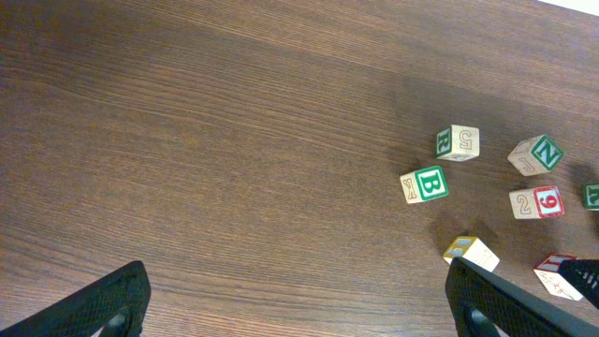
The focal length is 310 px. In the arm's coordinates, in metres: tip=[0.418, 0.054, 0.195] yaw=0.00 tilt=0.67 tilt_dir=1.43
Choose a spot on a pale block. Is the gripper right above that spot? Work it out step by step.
Pale block: at (459, 139)
Spot straight below the gripper: (274, 247)
Gap right in the image ~ 0.182 m
Gap up in the image ~ 0.109 m
Image right, in the arm's axes = (cos(yaw), sin(yaw)) = (cos(0.00), sin(0.00)) = (1.000, 0.000)
Image up, in the arm's axes = (-sin(yaw), cos(yaw)) = (0.000, 1.000)
Move = gap right * image right + gap up * image up = 0.182 * (1.000, 0.000) + 0.109 * (0.000, 1.000) = (0.182, 0.109) m
Target = tip + move = (0.418, 0.054) + (0.182, 0.109) = (0.600, 0.163) m
Length of the move = sqrt(0.182**2 + 0.109**2) = 0.212 m
Lined up (within 0.02 m)? 0.212 >= 0.02, so no
